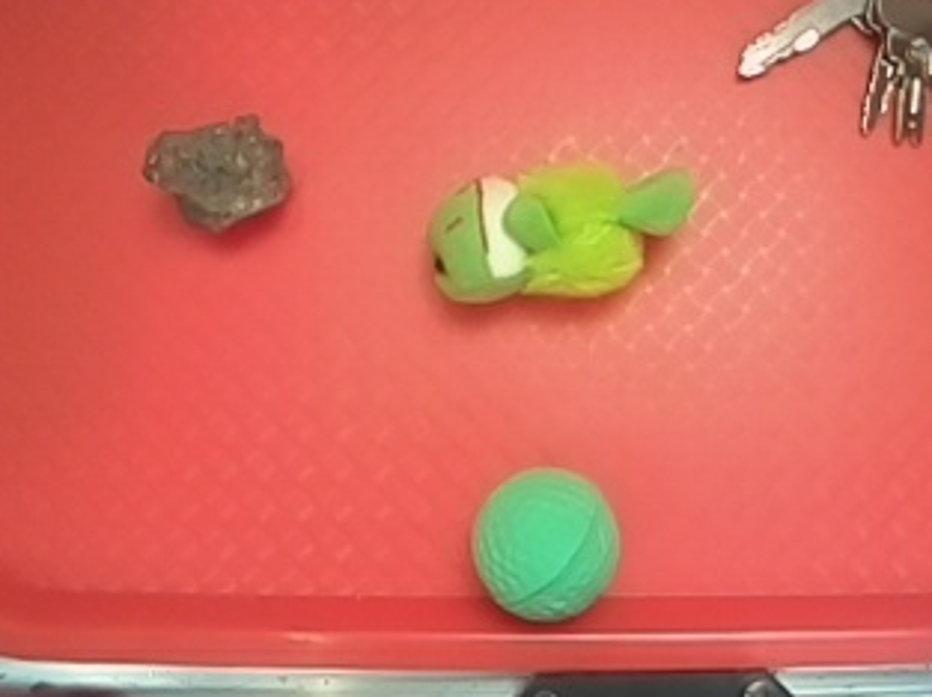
**Estimate the rock's real width, not how big it looks in the image. Measure in metres. Just the number.**
0.037

**how far apart the green plush toy at pixel (549, 230) and the red tray at pixel (1, 519)
Measure in metres. Just the number.**
0.180

**Would you say the teal-green ball is wider than 0.028 m? True or false?**
True.

**What's the camera's distance to the rock in metres? Just the number.**
0.273

